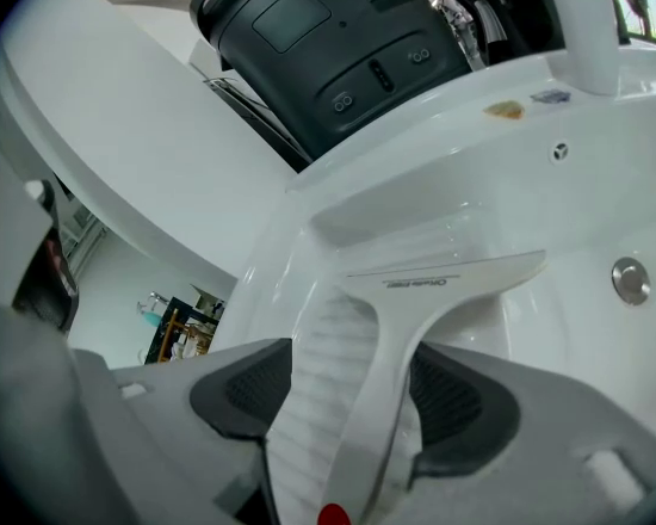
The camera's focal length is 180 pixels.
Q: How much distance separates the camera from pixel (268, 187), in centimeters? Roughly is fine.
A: Somewhere near 28 centimeters.
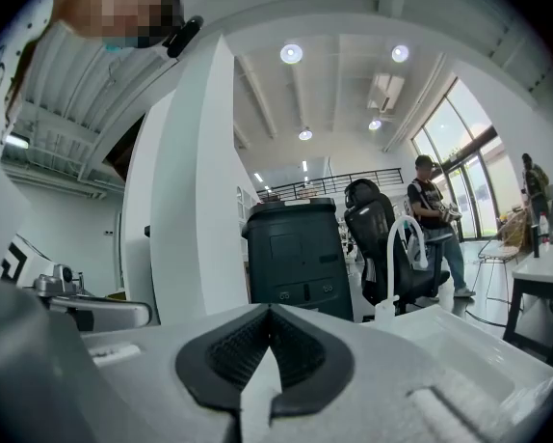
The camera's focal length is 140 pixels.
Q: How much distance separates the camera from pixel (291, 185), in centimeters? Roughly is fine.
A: Somewhere near 613 centimeters.
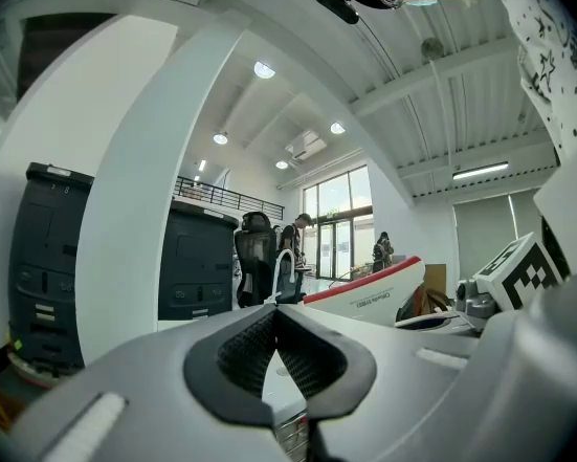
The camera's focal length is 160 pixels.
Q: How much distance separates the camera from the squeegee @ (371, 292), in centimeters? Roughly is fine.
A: Somewhere near 17 centimeters.
